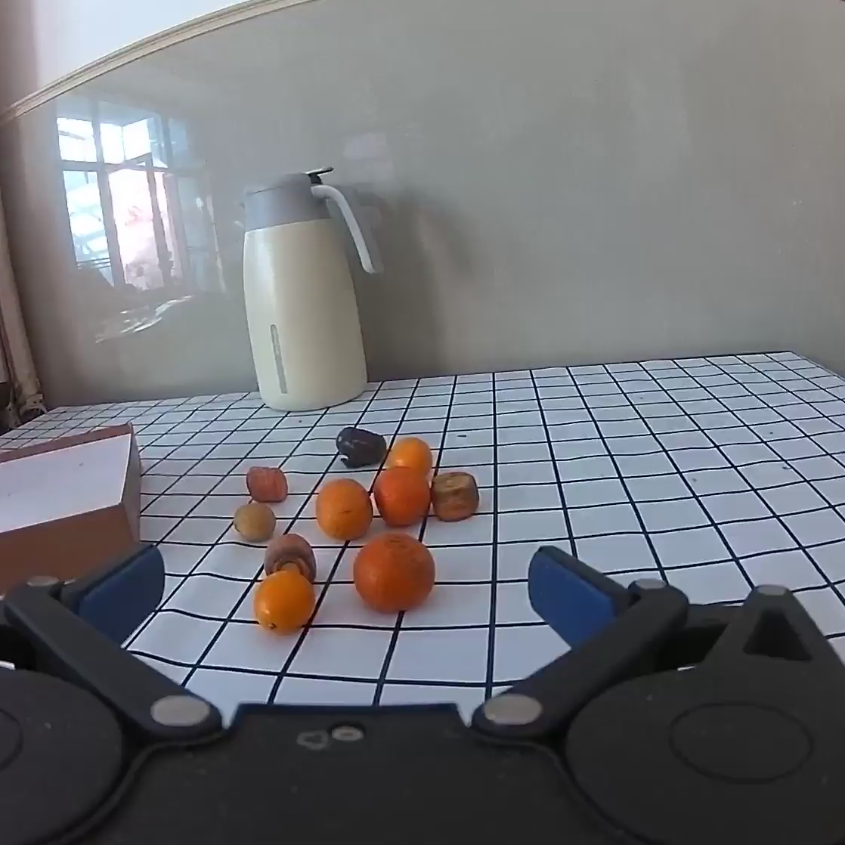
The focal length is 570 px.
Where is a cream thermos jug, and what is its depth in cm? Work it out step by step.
Location: (304, 304)
Endpoints: (312, 171), (312, 409)
Span in pixels = 409 − 171 = 238 px
Actual span ≈ 27.7 cm
Distance from the camera = focal length × actual span / span in pixels = 570 × 27.7 / 238 = 66.3 cm
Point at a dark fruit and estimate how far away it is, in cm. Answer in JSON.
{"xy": [360, 444], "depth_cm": 46.7}
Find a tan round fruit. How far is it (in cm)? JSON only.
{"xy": [255, 521], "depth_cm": 37.0}
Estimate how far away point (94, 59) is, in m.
0.734
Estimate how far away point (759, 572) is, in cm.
23.6
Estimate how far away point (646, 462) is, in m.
0.391
